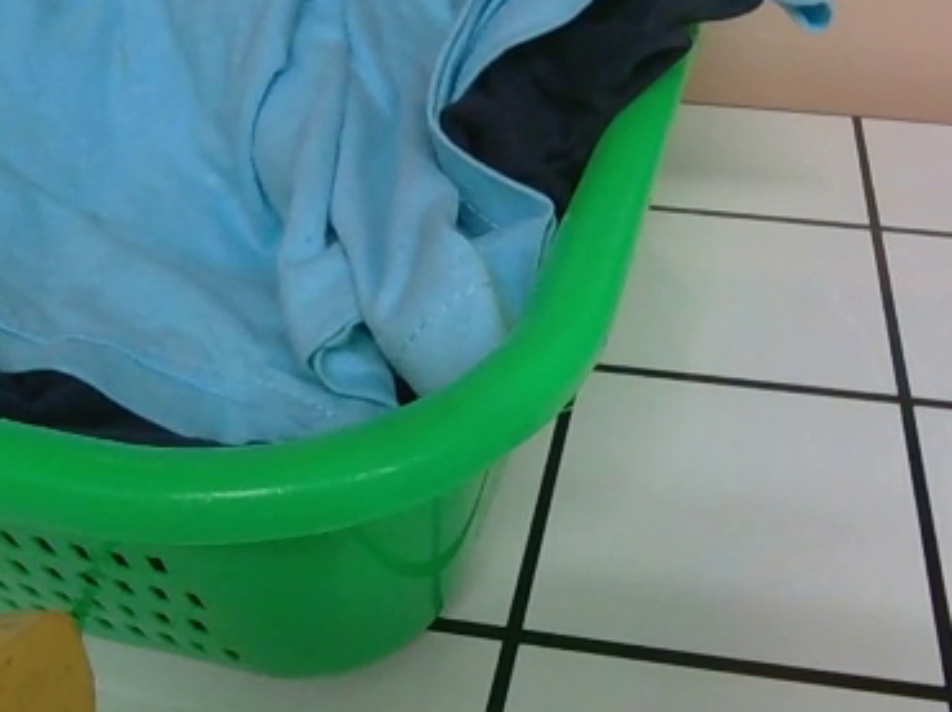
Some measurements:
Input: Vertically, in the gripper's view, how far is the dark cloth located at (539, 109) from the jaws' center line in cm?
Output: 0.8 cm up
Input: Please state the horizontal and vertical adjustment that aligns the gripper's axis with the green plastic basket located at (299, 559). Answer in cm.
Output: 4.9 cm to the left / 4.6 cm down
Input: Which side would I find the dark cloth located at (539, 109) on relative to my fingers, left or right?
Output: Left
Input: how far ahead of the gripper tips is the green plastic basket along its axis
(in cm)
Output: Approx. 6.7 cm
